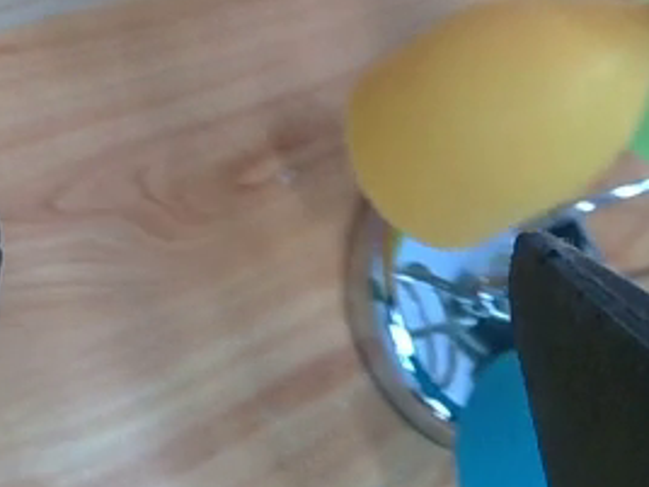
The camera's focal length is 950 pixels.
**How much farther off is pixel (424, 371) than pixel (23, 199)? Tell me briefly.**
0.057 m farther.

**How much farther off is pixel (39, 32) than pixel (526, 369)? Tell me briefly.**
0.242 m farther.

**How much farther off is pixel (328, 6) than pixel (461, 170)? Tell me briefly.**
0.143 m farther.

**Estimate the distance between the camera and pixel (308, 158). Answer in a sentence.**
It's about 0.444 m away.

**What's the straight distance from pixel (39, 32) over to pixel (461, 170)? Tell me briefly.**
Best guess: 0.188 m.

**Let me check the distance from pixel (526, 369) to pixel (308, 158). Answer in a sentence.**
My estimate is 0.306 m.

